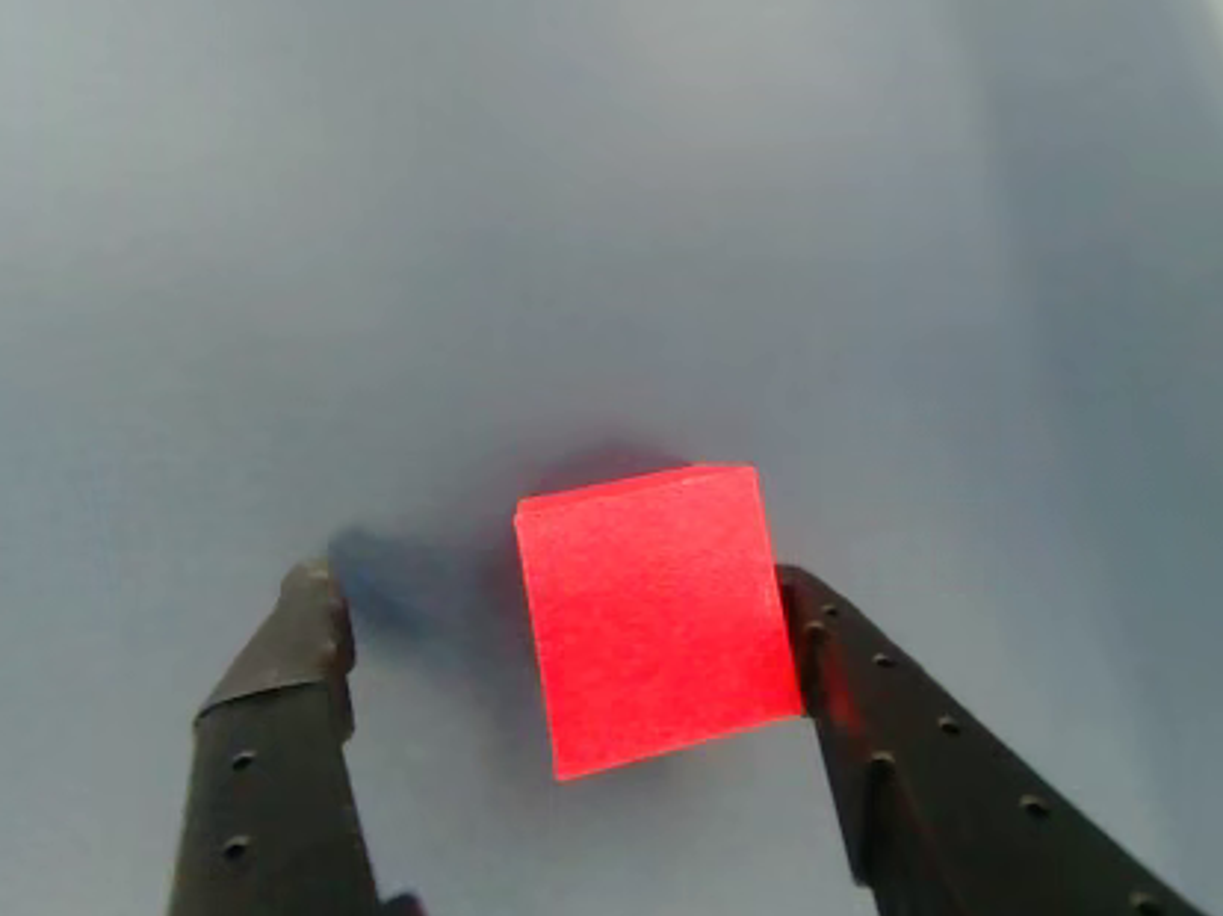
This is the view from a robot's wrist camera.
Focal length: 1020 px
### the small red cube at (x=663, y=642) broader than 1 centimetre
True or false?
true

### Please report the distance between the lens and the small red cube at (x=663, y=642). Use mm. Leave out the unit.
130

